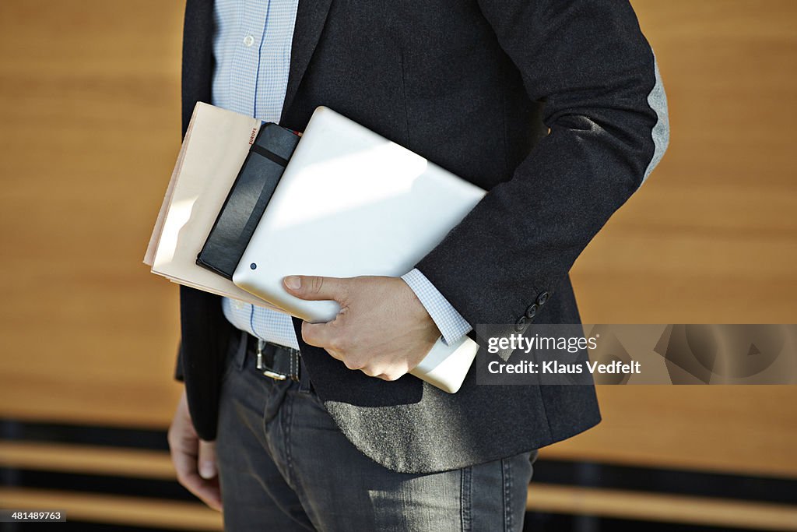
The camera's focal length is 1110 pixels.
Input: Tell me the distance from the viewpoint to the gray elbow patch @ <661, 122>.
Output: 108.2 centimeters.
